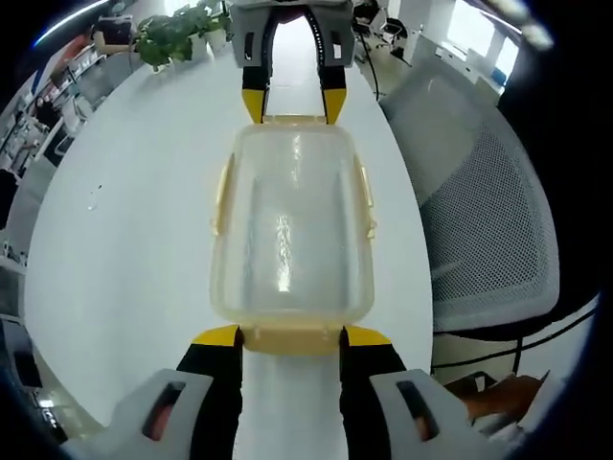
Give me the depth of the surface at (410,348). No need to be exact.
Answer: About 7 inches.
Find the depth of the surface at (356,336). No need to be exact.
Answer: About 4 inches.
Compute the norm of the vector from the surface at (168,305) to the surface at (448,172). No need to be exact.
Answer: About 17 inches.
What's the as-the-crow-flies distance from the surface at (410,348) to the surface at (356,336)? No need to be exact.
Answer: About 6 inches.
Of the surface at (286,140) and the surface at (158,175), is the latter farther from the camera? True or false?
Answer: True.
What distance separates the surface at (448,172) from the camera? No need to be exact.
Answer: About 9 inches.
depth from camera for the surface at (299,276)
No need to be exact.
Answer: About 7 inches.
